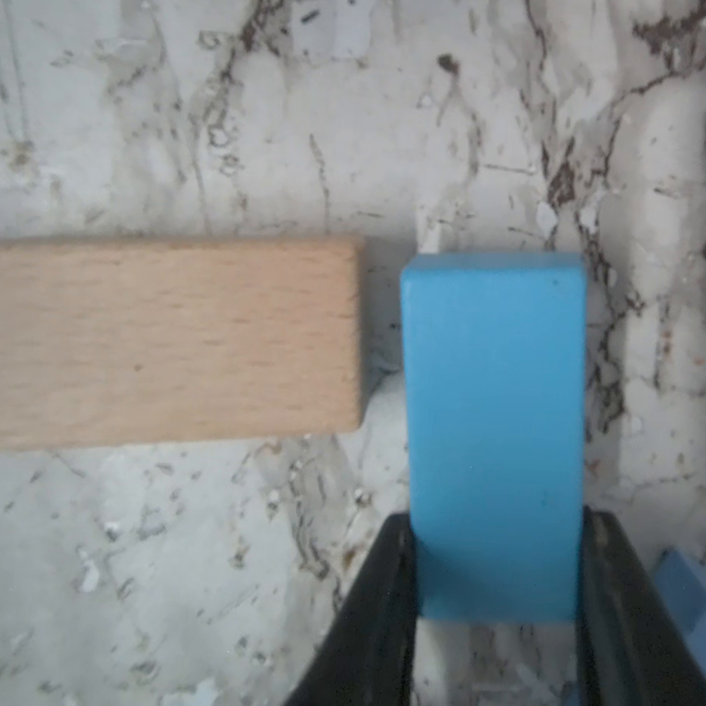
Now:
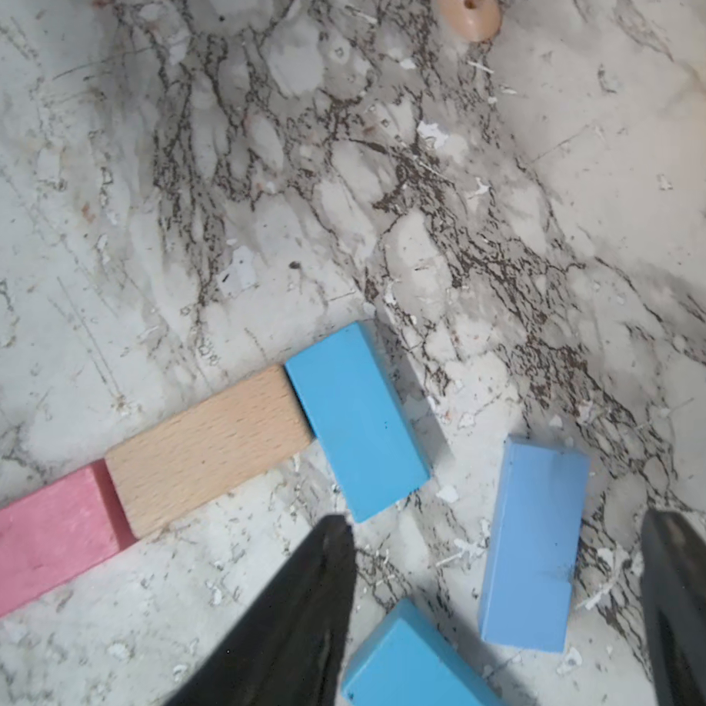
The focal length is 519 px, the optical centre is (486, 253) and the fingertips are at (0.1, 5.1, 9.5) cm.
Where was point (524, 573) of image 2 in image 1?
out of view
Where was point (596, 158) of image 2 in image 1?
out of view
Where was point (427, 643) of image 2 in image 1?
out of view
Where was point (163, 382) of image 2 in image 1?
[119, 157]
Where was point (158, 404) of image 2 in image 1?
[95, 195]
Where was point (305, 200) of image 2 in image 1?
out of view
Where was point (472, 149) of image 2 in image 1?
out of view
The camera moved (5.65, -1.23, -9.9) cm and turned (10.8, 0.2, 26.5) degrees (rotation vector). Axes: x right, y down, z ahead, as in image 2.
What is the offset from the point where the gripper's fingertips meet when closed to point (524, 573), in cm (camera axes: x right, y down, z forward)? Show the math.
Same point in image 1: out of view, so can't triangulate
Depth by eye ≈ 17.8 cm
Right of the camera ≈ 1.3 cm
Down from the camera ≈ 10.2 cm
From the fingertips = (right, down, depth) - fingertips = (1.3, 10.2, 17.8) - (0.1, 5.1, 9.5) = (1.2, 5.1, 8.3) cm
Between the fingers? no
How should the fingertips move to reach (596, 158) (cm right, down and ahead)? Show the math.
Same point in image 1: out of view, so can't triangulate
Depth by eye ≈ 21.8 cm
Right of the camera ≈ 4.6 cm
Down from the camera ≈ -3.7 cm
From the fingertips = (right, down, depth) - fingertips = (4.6, -3.7, 21.8) - (0.1, 5.1, 9.5) = (4.5, -8.8, 12.3) cm
Between the fingers? no
